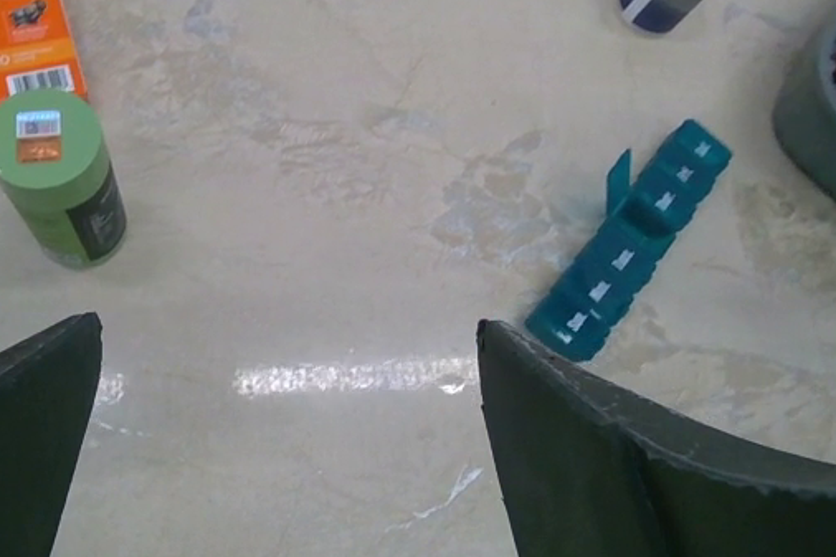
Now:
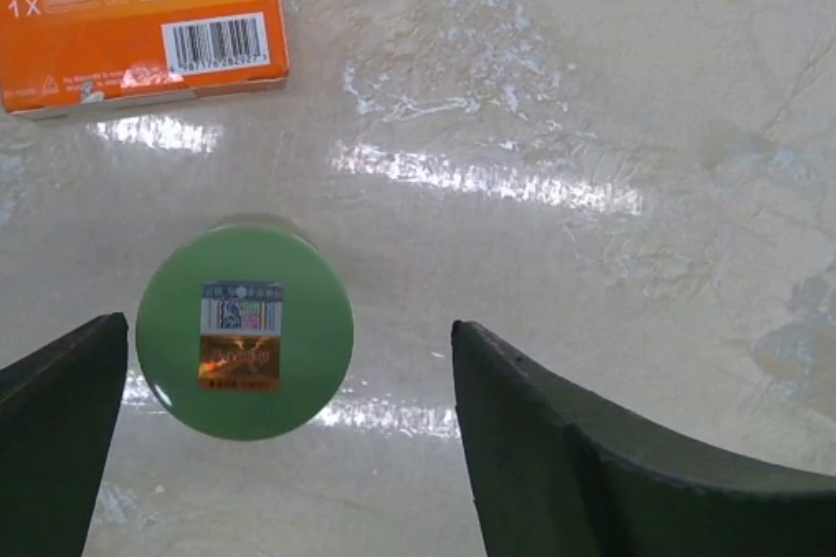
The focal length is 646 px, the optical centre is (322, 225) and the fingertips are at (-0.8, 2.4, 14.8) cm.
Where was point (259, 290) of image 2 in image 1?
[47, 115]
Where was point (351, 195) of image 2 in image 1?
[142, 172]
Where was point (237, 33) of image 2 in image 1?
[53, 76]
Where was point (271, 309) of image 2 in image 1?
[54, 123]
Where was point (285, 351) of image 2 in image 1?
[63, 140]
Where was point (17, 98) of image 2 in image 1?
out of view
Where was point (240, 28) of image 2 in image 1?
[54, 74]
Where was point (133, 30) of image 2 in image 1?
out of view
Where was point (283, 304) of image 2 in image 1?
[61, 120]
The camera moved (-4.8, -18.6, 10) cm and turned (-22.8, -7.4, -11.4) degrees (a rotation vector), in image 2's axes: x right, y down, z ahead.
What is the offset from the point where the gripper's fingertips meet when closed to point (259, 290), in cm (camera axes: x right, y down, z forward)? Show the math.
Same point in image 1: (47, 115)
Lens distortion: small
Corrected for the turn = (47, 115) rotated by (22.8, 7.4, 11.4) degrees = (160, -227)
Disparity in y = -227 - 290 = -517 px
Pixels from centre = -227 - 225 = -452 px
Depth = (focal length * move down - pixels from centre * move ahead) / disparity = (646 * (-18.6) - (-452) * 10) / (-517) = (-12015.6 - (-4520)) / (-517) = -7495.6 / (-517) = 14.5 cm
Right of the camera = (x - centre x) * depth / focal length = (259 - 322) * 14.5 / 646 = -1.4 cm
Down from the camera = (y - centre y) * depth / focal length = (290 - 225) * 14.5 / 646 = 1.5 cm
From the fingertips = (right, down, depth) - fingertips = (-1.4, 1.5, 14.5) - (-0.8, 2.4, 14.8) = (-0.6, -0.9, -0.3) cm
Between the fingers? maybe
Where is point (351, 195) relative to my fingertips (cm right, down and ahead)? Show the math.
Same point in image 1: (142, 172)
Lens distortion: small
Corrected for the turn = (142, 172) rotated by (22.8, 7.4, 11.4) degrees = (255, -136)
Disparity in y = -136 - 195 = -331 px
Pixels from centre = -136 - 225 = -361 px
Depth = (focal length * move down - pixels from centre * move ahead) / disparity = (646 * (-18.6) - (-361) * 10) / (-331) = (-12015.6 - (-3610)) / (-331) = -8405.6 / (-331) = 25.4 cm
Right of the camera = (x - centre x) * depth / focal length = (351 - 322) * 25.4 / 646 = 1.1 cm
Down from the camera = (y - centre y) * depth / focal length = (195 - 225) * 25.4 / 646 = -1.2 cm
From the fingertips = (right, down, depth) - fingertips = (1.1, -1.2, 25.4) - (-0.8, 2.4, 14.8) = (1.9, -3.6, 10.6) cm
Between the fingers? no
